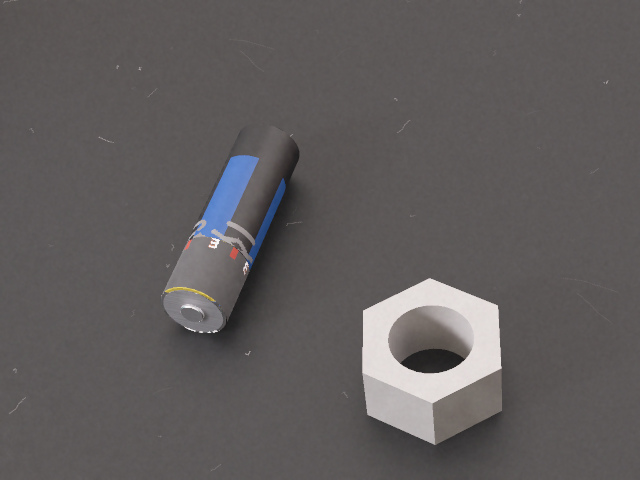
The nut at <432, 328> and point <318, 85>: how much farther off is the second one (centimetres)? 8.5 cm
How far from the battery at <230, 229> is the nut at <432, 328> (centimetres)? 6.9 cm
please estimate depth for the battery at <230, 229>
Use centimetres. 52.0 cm
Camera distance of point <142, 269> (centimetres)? 53.9 cm
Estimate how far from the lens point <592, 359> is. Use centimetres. 50.1 cm
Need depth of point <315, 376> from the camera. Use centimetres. 50.6 cm
